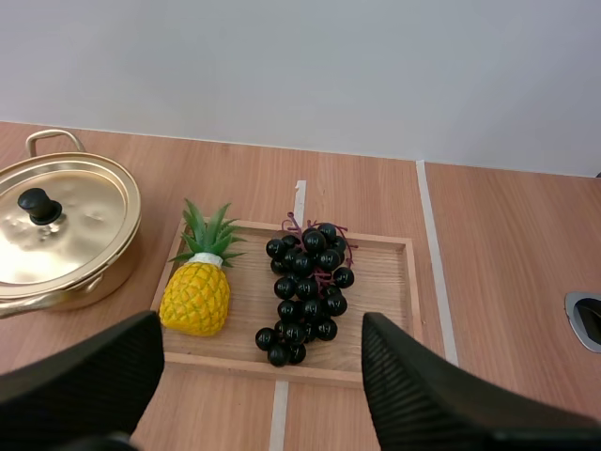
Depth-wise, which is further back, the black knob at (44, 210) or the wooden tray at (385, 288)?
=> The wooden tray
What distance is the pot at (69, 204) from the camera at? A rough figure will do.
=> About 348 millimeters
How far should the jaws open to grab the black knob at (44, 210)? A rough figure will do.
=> About 22 millimeters
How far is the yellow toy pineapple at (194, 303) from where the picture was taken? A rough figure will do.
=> About 309 millimeters
